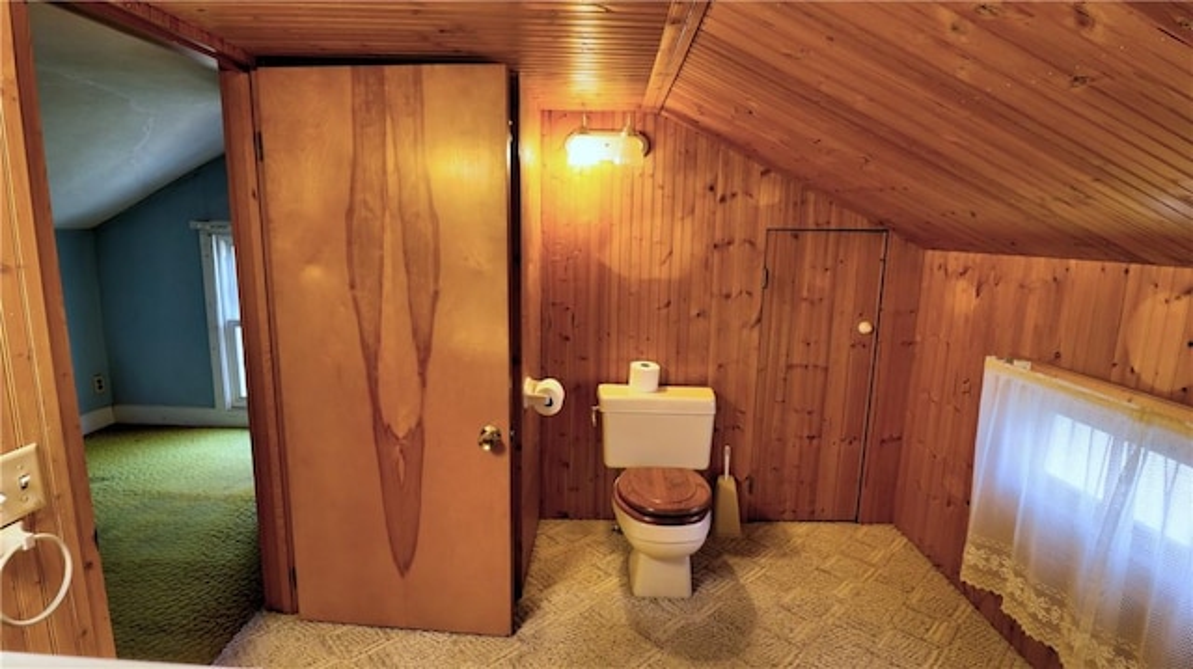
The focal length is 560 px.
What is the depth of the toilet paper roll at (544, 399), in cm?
223.0
